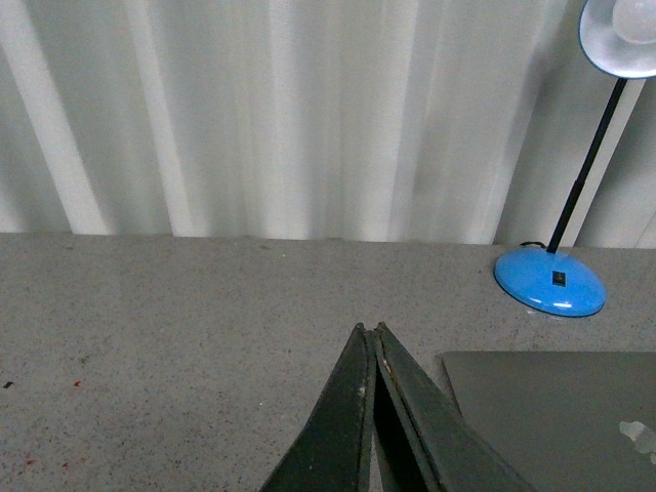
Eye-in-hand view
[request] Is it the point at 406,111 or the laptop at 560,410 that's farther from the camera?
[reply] the point at 406,111
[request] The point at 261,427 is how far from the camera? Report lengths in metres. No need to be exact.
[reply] approx. 0.35 m
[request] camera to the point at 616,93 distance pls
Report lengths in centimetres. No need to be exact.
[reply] approx. 43 cm
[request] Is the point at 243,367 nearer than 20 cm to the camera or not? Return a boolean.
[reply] false
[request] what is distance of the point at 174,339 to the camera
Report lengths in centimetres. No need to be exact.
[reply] approx. 43 cm
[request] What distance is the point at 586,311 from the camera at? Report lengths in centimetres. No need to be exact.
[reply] approx. 49 cm
